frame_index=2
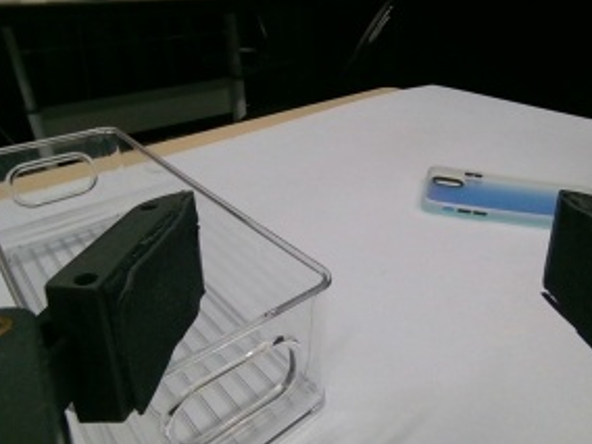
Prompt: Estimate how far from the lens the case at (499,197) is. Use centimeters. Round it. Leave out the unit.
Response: 39

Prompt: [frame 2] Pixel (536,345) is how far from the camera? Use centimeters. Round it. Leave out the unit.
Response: 24

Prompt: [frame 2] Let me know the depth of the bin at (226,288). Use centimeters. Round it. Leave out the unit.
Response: 29

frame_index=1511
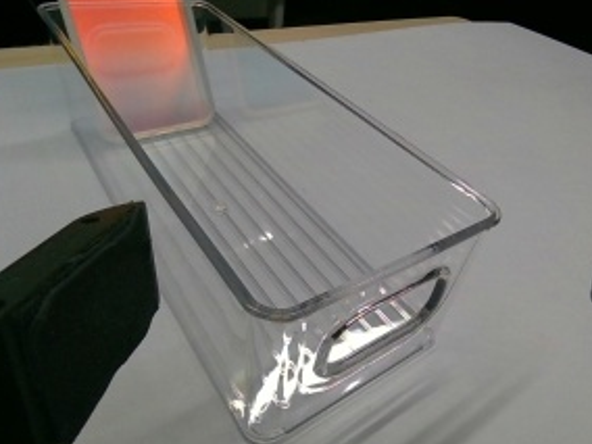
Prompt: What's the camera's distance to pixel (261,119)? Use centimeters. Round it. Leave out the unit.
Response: 31

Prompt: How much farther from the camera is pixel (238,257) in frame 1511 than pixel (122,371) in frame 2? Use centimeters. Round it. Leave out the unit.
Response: 15

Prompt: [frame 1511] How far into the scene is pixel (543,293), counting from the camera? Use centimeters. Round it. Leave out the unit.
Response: 23

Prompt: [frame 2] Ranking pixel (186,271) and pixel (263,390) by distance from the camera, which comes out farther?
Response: pixel (263,390)

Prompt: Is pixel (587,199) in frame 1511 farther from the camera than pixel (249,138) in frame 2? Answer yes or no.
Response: No.

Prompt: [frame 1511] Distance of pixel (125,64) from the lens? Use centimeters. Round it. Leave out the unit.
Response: 29

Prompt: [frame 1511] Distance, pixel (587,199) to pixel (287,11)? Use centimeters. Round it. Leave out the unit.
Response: 177

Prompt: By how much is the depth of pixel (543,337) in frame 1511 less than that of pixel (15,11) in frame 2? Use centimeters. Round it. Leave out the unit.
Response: 77

